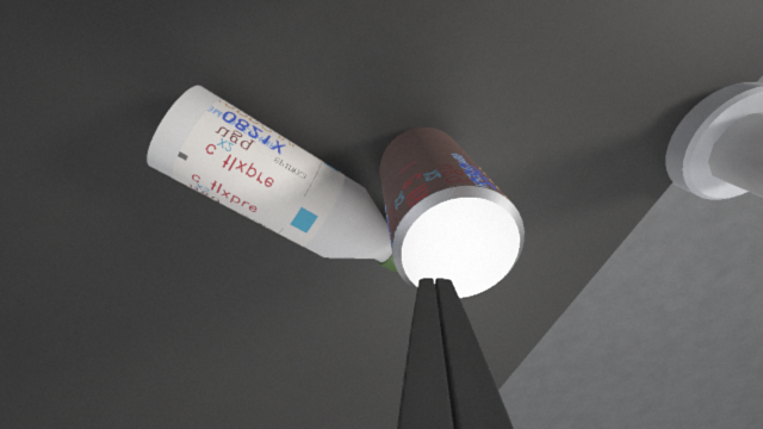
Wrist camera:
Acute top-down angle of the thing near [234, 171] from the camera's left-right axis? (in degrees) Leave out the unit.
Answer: 35
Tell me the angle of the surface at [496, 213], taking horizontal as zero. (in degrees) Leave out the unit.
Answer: 0
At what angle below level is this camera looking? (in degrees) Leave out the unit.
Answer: 63
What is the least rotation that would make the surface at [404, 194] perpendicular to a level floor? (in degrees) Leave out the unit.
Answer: 0
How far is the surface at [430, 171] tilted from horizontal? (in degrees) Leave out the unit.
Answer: 90
